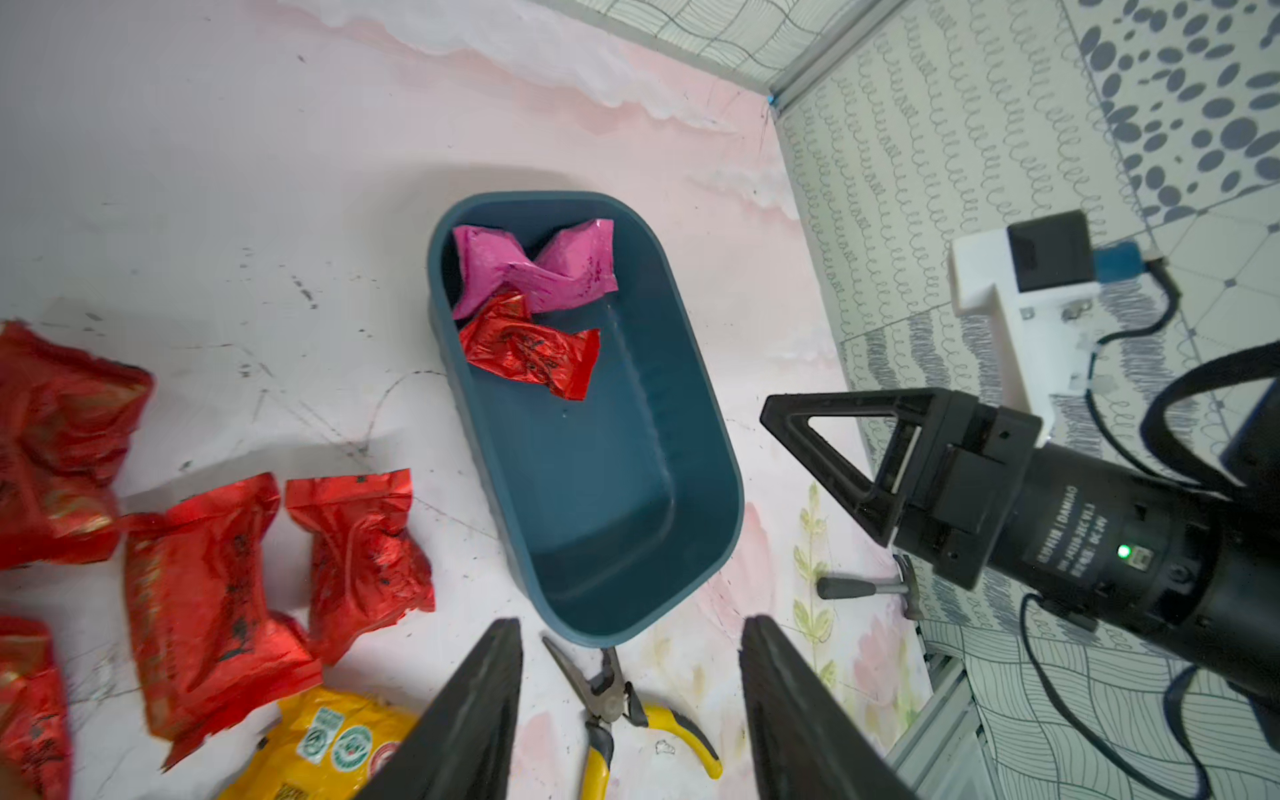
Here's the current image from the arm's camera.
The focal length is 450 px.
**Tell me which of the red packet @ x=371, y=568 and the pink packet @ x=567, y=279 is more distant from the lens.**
pink packet

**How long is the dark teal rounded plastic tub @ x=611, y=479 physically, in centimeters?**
24.2

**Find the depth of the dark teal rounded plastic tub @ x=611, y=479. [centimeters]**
33.0

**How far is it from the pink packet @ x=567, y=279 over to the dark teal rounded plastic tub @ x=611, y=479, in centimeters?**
13.8

